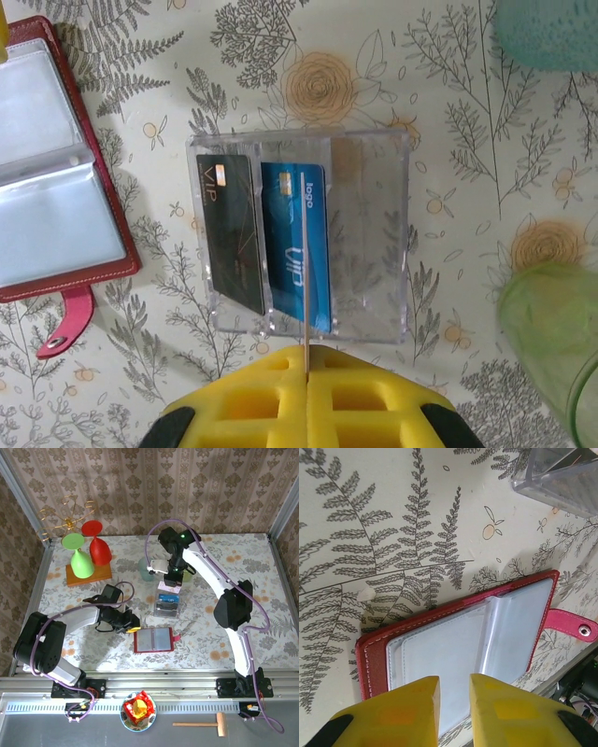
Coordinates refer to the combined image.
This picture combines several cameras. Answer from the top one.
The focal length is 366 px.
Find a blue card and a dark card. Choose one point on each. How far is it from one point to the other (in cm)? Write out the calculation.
Blue card: at (291, 243), depth ≈ 18.9 cm
Dark card: at (233, 233), depth ≈ 19.8 cm
Difference in the image plane ≈ 3.2 cm
Depth difference = 19.8 - 18.9 = 0.9 cm
Straight-line distance = √(difference in the image plane² + depth difference²) = √(3.2² + 0.9²) = 3.3 cm
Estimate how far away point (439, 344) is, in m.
0.246
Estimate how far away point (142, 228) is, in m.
0.235
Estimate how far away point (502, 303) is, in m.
0.228
